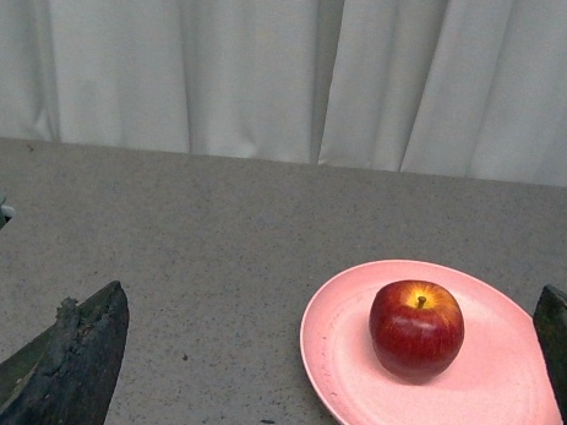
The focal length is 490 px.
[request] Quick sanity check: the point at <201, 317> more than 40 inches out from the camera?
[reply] Nope.
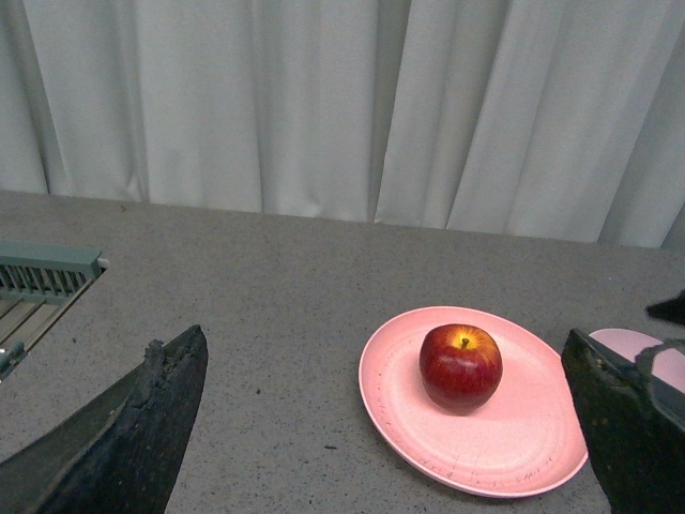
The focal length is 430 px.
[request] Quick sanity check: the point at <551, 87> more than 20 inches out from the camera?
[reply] Yep.
